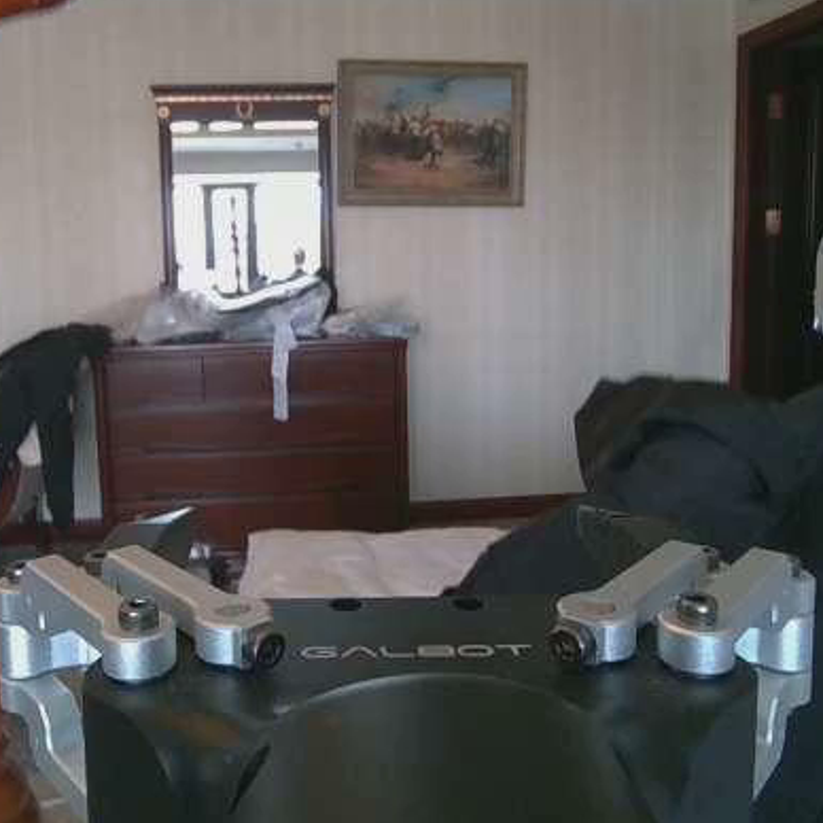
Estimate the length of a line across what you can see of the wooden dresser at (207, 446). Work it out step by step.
True size ~ 115.8 cm
Endpoints: (97, 450), (405, 440)
Size in pixels = sqrt((405 - 97)**2 + (450 - 440)**2) = 308 px
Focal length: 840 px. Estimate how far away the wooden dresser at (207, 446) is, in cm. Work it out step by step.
Distance = focal length * true size / size in pixels = 840 * 115.8 / 308 = 315.8 cm
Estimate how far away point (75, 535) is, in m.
3.479
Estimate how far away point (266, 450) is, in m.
3.166
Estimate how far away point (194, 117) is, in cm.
345.1
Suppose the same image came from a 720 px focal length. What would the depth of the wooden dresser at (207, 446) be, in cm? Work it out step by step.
Distance = focal length * true size / size in pixels = 720 * 115.8 / 308 = 270.7 cm
